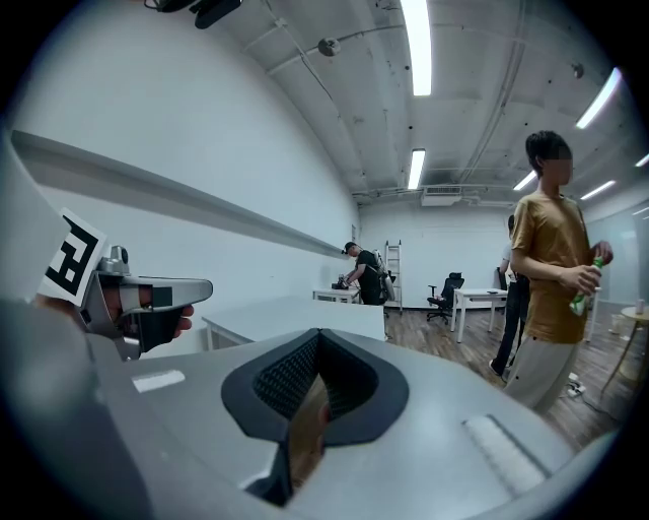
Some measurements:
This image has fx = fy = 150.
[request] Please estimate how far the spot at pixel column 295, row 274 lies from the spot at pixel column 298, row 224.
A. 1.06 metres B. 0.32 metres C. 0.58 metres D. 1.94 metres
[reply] C. 0.58 metres
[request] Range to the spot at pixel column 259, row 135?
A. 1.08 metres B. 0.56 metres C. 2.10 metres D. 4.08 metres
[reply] A. 1.08 metres
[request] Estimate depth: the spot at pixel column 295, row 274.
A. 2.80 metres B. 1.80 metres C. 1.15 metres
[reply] B. 1.80 metres
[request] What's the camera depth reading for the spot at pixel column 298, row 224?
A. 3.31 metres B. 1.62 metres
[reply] B. 1.62 metres
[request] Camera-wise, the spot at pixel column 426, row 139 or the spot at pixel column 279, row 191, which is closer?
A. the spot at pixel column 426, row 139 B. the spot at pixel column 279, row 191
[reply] B. the spot at pixel column 279, row 191
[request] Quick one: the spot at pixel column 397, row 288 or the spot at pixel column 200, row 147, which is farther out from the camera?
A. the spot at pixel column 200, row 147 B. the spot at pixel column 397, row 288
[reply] B. the spot at pixel column 397, row 288
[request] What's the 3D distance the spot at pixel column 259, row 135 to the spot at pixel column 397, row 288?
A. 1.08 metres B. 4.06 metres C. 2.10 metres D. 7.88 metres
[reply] B. 4.06 metres
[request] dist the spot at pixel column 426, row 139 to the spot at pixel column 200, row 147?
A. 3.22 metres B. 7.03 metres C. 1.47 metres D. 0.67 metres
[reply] A. 3.22 metres
